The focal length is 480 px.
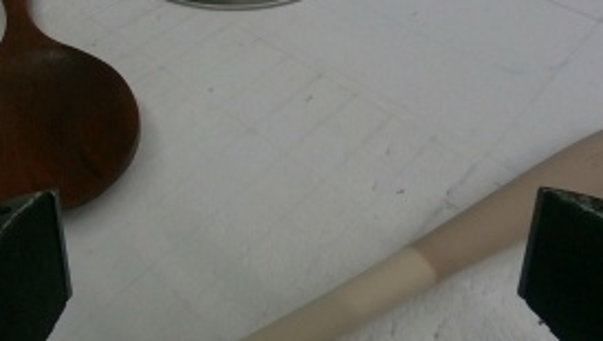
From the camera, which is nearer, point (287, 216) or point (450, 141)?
point (287, 216)

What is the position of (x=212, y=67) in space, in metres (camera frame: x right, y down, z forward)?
(-0.043, -0.049, 0.224)

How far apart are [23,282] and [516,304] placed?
0.487ft

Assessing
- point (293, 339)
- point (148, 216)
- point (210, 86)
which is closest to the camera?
point (293, 339)

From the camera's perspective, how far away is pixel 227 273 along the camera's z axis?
16.0 centimetres

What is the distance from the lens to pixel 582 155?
18.4cm

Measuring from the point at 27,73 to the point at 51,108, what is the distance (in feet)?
0.08

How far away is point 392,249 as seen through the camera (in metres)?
0.17

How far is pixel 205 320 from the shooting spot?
5.86 inches

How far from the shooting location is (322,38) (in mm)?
244

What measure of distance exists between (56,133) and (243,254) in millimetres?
90

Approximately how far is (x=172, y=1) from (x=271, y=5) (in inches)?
2.12

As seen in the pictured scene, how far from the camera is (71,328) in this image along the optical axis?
5.60 inches

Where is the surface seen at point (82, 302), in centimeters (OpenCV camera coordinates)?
(-7.2, 4.3, 14.8)

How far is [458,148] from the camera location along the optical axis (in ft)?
0.67

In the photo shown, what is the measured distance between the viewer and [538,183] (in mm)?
174

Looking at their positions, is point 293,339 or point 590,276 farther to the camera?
point 293,339

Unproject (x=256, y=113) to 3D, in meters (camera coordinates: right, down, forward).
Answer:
(-0.020, -0.025, 0.208)

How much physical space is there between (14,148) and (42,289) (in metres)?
0.12

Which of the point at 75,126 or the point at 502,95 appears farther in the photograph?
the point at 502,95

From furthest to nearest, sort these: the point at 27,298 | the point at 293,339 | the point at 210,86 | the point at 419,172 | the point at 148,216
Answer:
1. the point at 210,86
2. the point at 419,172
3. the point at 148,216
4. the point at 293,339
5. the point at 27,298

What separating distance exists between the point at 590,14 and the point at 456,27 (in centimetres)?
7.3

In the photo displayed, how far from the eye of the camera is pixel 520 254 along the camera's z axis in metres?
0.17
